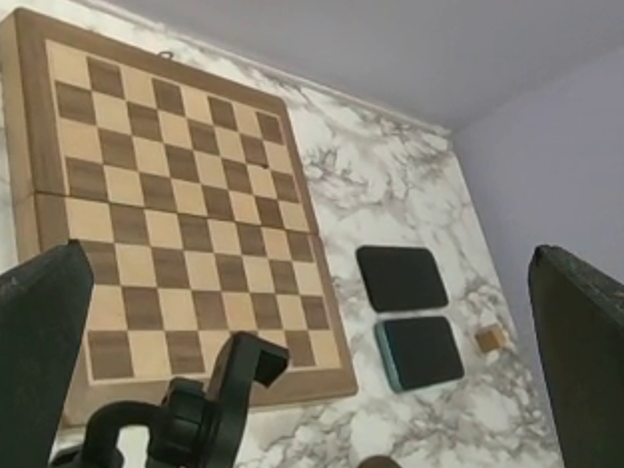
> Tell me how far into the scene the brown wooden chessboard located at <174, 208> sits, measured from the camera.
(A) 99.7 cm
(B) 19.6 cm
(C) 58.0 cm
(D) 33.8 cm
(C)
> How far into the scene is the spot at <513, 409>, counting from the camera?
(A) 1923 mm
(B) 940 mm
(B)
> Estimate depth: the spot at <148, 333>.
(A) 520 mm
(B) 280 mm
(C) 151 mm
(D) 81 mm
(A)
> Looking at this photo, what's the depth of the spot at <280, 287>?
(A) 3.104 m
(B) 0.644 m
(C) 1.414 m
(B)
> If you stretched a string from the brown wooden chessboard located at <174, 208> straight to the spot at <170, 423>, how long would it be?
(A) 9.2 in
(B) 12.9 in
(B)
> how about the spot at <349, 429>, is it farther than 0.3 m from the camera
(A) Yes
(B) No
(A)
